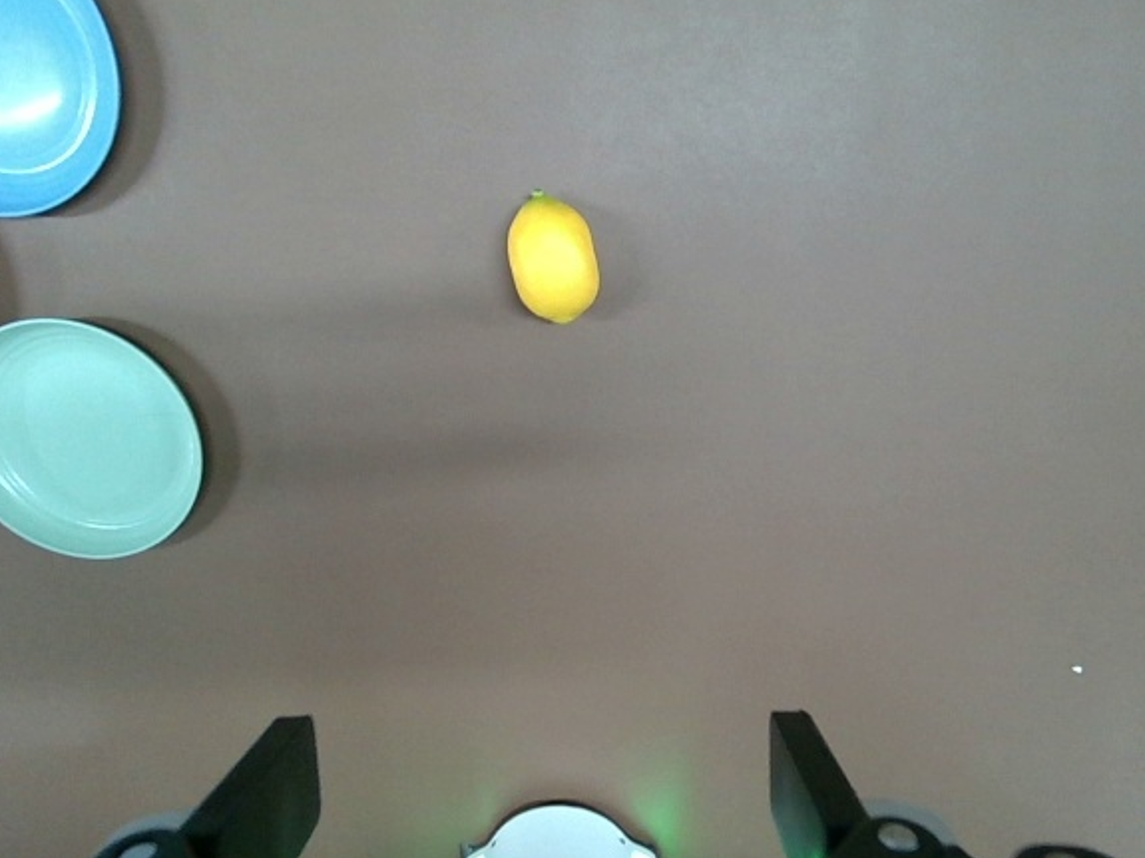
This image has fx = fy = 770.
Which way must the mint-green plate at pixel [76, 430] move to reach the smooth oval yellow lemon, left or right?
=> right
Does the smooth oval yellow lemon have a width larger than 6 inches?
=> no
Moving the blue plate at pixel [36, 62] toward the smooth oval yellow lemon: up or down, as seen in the picture?
=> down
